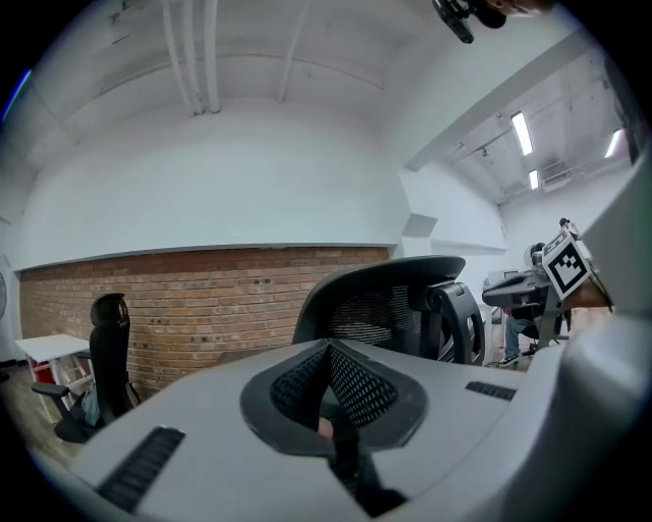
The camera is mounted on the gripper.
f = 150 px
**Question:** What's the depth of the spot at pixel (188, 322) in this frame?
**Answer:** ~787 mm.

**Question:** What's the depth of the spot at pixel (226, 143) in this frame?
**Answer:** ~954 mm.

**Question:** What's the depth of the spot at pixel (410, 149) in this frame?
**Answer:** ~1166 mm.

**Question:** What's the depth of the spot at pixel (227, 305) in this frame?
**Answer:** ~911 mm.

**Question:** What's the depth of the spot at pixel (273, 211) in this frame?
**Answer:** ~1002 mm.

**Question:** What's the depth of the spot at pixel (193, 335) in this frame?
**Answer:** ~779 mm.

**Question:** how far is the spot at pixel (273, 211) from the spot at pixel (296, 123) in real life
**Answer:** ~1071 mm.

